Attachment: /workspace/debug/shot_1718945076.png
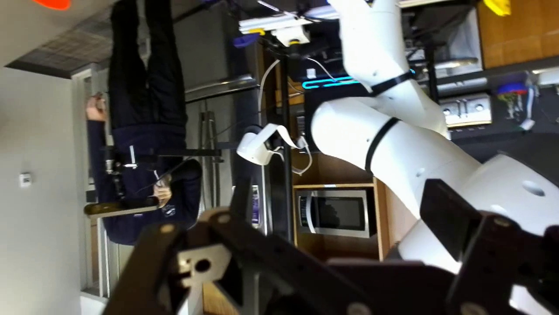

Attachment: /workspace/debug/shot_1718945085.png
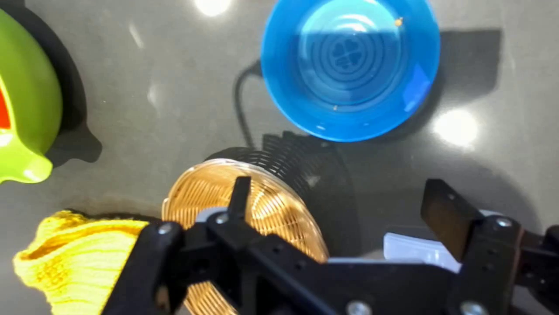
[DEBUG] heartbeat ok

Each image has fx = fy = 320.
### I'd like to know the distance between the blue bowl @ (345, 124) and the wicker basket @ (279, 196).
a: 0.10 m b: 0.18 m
a

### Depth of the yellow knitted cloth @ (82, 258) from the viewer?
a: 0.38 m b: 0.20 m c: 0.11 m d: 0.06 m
a

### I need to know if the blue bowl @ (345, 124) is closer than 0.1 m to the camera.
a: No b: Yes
a

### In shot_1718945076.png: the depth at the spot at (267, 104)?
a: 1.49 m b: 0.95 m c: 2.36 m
c

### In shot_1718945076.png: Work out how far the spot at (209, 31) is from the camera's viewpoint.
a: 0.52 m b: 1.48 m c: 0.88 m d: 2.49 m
d

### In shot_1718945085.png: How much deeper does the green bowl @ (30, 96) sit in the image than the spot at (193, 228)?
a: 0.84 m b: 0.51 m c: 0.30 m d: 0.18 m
d

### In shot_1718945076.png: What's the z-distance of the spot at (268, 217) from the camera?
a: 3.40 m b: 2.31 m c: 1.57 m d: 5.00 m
b

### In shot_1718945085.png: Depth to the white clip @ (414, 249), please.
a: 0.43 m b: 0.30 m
b

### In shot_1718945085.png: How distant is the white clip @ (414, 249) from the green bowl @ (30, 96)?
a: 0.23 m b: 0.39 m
b

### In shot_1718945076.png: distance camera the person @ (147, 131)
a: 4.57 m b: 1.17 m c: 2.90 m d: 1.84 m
d

